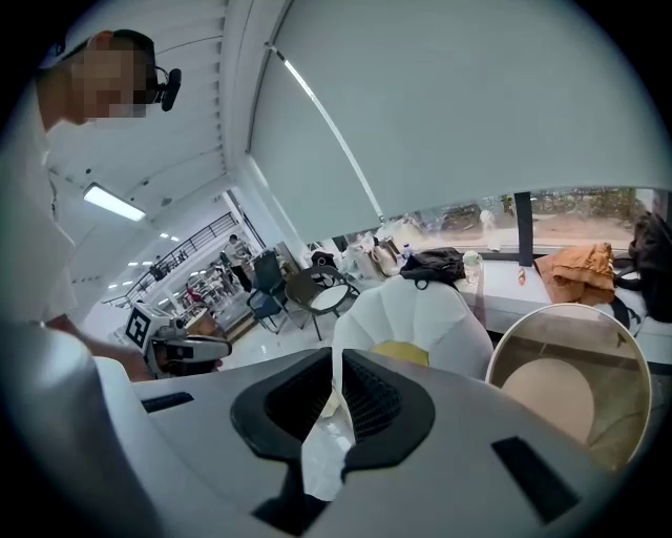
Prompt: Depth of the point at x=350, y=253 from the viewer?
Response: roughly 1.38 m

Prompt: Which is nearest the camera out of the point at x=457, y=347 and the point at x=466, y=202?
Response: the point at x=457, y=347

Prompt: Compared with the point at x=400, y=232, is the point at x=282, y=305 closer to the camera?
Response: no

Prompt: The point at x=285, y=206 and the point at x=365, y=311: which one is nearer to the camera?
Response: the point at x=365, y=311

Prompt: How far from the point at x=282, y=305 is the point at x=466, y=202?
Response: roughly 1.90 m

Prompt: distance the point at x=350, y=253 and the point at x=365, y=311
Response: roughly 0.57 m

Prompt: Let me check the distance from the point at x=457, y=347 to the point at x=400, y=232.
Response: roughly 1.04 m

